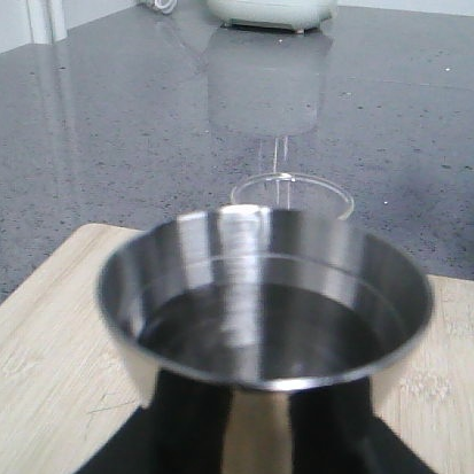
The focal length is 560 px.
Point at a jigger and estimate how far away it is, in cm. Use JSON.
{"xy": [263, 324], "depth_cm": 10.7}
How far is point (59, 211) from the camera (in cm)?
37.4
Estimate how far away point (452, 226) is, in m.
0.388
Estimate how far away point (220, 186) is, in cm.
42.2
